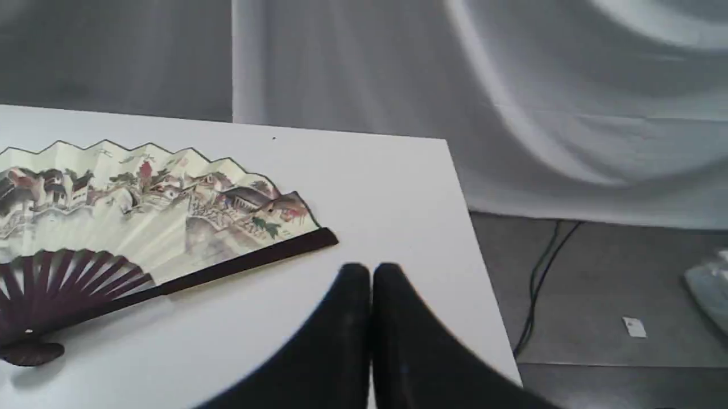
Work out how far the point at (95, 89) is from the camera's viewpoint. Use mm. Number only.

1550

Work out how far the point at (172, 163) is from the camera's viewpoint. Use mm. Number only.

679

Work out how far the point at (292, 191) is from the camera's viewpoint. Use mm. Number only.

676

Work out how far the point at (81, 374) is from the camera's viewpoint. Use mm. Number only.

448

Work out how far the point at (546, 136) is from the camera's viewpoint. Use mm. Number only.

1738

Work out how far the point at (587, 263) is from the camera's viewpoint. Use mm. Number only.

1835

